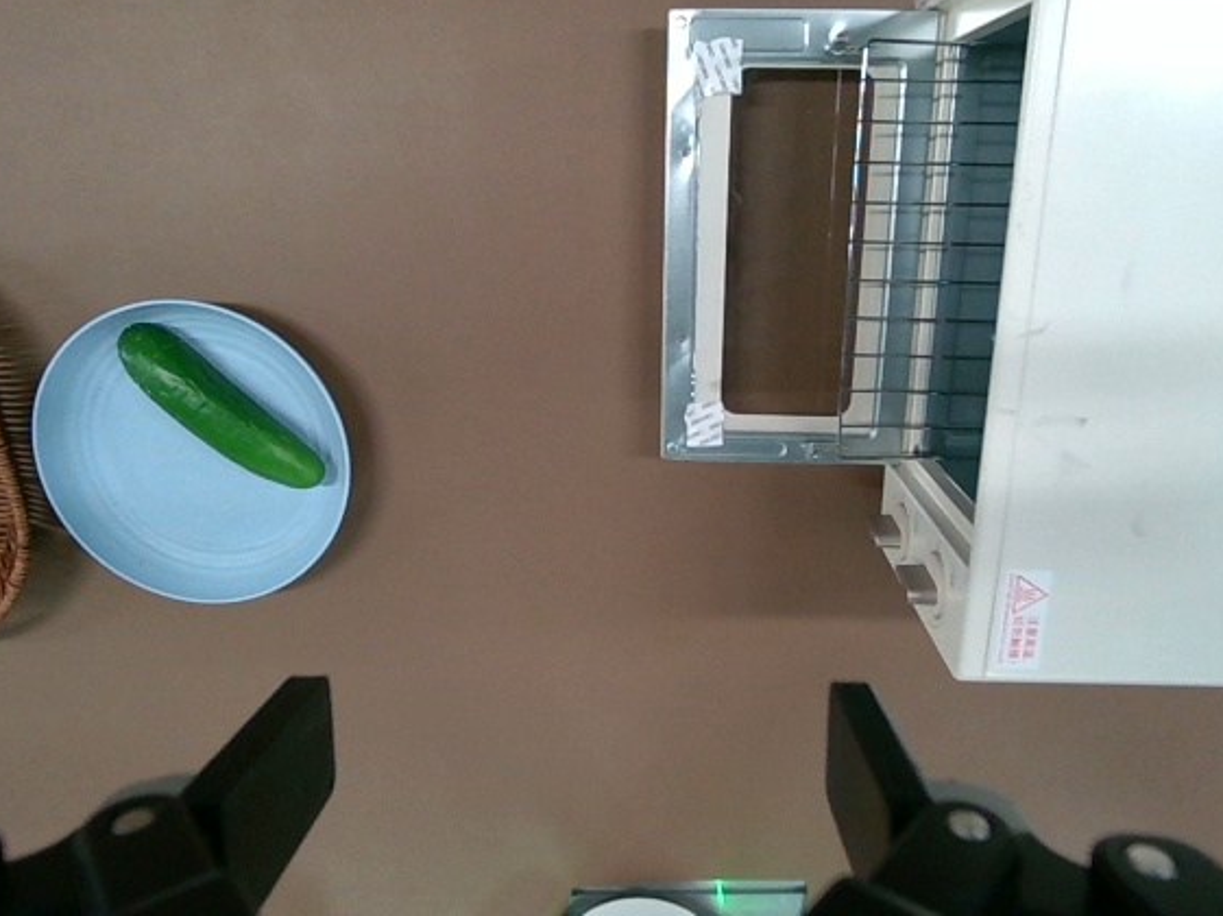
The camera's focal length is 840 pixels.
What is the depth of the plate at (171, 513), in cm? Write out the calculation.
Real span ≈ 22.5 cm
Opposite edges: (74, 333), (308, 568)
Span in pixels = sqrt((308 - 74)^2 + (568 - 333)^2) = 332 px
Distance from the camera = focal length * real span / span in pixels = 840 * 22.5 / 332 = 56.9 cm
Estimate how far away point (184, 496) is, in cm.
61.7
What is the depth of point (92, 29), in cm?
54.4
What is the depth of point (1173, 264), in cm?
37.1
